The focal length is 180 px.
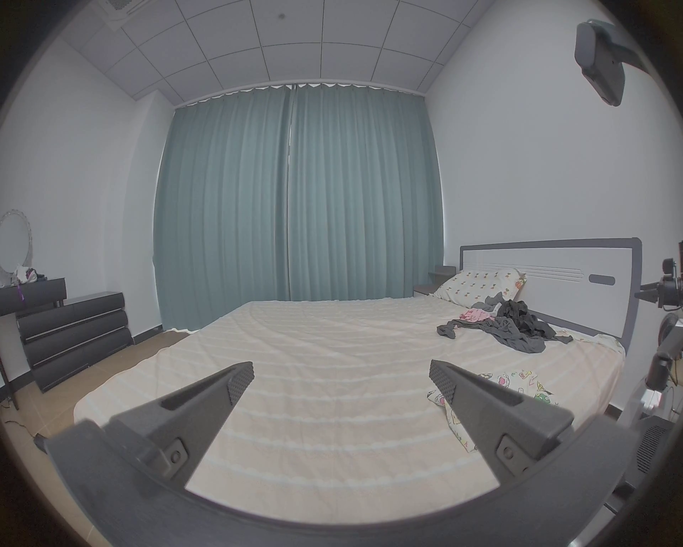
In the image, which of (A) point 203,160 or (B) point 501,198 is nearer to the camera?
(B) point 501,198

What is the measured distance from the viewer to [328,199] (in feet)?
5.724

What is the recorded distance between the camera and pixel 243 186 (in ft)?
5.362

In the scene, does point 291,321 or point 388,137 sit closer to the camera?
point 291,321

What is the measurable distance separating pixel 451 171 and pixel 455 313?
1511 millimetres

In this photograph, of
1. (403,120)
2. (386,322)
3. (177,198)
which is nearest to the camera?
(386,322)

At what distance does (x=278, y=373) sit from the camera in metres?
0.534

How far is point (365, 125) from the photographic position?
5.649ft

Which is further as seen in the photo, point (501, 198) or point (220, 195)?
point (220, 195)

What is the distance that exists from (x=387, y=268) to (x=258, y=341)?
56.76 inches

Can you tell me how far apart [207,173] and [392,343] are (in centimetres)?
229.7

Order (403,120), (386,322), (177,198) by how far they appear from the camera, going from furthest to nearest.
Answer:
(403,120)
(177,198)
(386,322)

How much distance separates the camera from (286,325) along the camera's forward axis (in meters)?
0.965

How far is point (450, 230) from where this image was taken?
1.760 meters

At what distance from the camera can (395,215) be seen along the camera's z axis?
71.88 inches

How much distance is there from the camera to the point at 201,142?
1.521m

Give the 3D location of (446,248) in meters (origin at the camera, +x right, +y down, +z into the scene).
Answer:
(1.180, -0.276, 1.875)

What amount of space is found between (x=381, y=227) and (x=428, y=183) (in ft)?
2.613

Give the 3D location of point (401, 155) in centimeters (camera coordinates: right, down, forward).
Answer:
(68.1, -131.8, 178.3)

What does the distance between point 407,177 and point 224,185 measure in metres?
1.956

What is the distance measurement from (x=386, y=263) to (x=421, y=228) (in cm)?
58.7

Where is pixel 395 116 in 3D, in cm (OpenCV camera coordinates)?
(65.5, -188.0, 174.1)

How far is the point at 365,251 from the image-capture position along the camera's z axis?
1.821 metres
